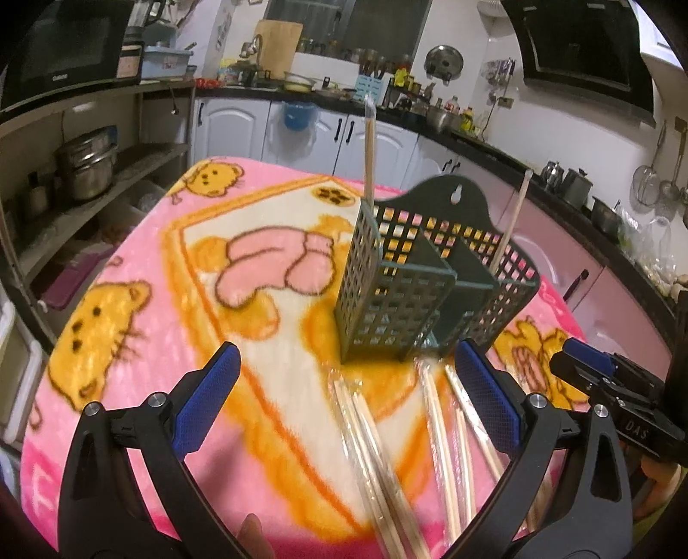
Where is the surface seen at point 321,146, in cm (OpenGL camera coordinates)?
(-11.7, 67.9, -129.7)

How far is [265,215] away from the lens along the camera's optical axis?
0.395 m

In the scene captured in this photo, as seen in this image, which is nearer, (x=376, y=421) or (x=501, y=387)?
(x=501, y=387)

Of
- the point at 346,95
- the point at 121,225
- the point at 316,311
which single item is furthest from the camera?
the point at 346,95

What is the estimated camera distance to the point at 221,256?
295mm

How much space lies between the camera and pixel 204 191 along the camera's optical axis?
0.419m

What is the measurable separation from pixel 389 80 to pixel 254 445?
2045mm

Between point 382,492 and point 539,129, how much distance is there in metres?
1.676

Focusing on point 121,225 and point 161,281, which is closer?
point 161,281

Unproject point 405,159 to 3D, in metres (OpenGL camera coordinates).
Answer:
(0.348, 0.650, -1.380)

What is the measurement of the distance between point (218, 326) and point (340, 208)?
326mm

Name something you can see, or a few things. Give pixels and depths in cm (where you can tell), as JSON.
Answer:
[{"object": "dark green perforated utensil holder", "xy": [430, 283], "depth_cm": 18.3}, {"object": "pink cartoon blanket", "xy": [142, 301], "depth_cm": 21.0}, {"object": "black counter", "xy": [344, 99]}]

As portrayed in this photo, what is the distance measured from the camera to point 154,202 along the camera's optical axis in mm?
868

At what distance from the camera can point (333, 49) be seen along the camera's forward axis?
1.373 m

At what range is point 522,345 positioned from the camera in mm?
297

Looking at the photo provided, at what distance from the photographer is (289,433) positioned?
0.536 feet

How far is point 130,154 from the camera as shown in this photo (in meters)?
0.891

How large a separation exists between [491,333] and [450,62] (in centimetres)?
205.8
